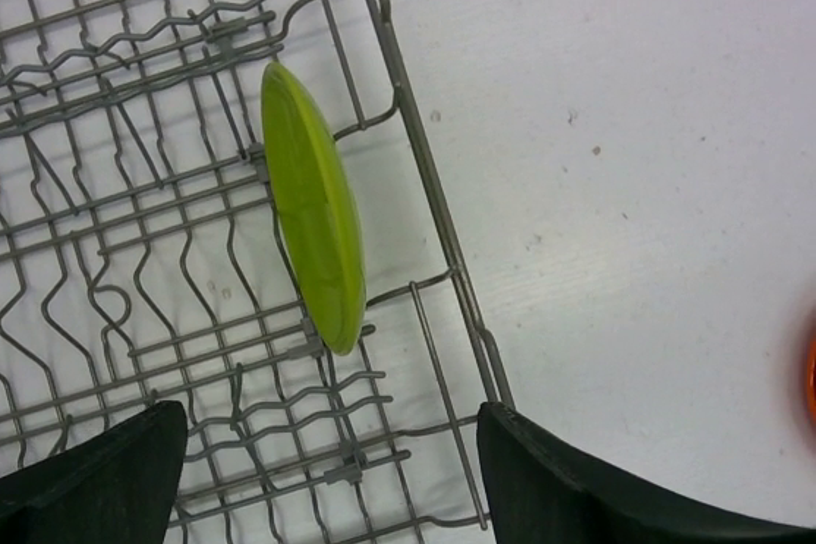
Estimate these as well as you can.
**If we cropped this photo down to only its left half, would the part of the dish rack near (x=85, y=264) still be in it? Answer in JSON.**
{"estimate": "yes"}

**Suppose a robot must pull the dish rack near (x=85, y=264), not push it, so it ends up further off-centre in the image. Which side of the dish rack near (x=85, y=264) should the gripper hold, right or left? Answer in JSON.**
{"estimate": "left"}

